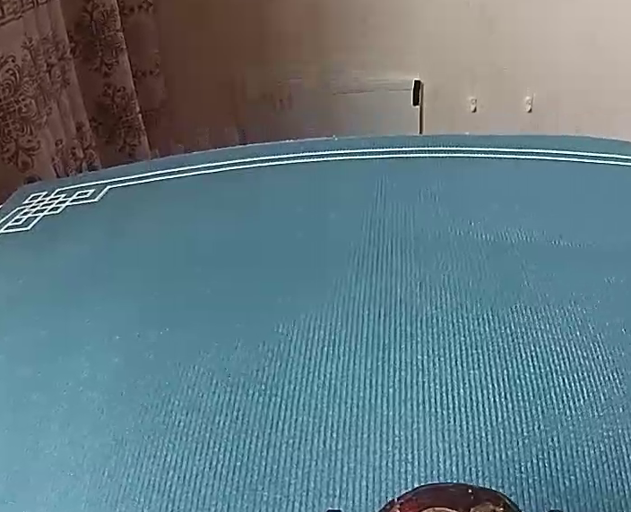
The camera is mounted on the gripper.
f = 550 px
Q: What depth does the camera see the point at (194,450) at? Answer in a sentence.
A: The picture puts the point at (194,450) at a depth of 19.8 cm.
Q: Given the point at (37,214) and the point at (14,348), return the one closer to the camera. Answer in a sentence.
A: When the point at (37,214) and the point at (14,348) are compared by distance to the camera, the closer is the point at (14,348).
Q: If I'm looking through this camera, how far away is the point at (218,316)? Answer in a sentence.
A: In this image, the depth of the point at (218,316) is roughly 25.8 cm.
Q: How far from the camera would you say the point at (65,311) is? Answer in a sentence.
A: The range from the camera to the point at (65,311) is 27.7 cm.
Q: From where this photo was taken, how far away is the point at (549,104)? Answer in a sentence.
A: The point at (549,104) lies at roughly 127.1 cm from the camera.
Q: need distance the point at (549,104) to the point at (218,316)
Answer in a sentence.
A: The point at (549,104) and the point at (218,316) sit about 125.7 cm from each other.
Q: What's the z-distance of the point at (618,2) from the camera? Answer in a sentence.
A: The z-distance from the camera to the point at (618,2) is 109.5 cm.
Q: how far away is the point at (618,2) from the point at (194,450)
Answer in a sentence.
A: Going straight from the point at (194,450) to the point at (618,2) covers 135.9 cm.
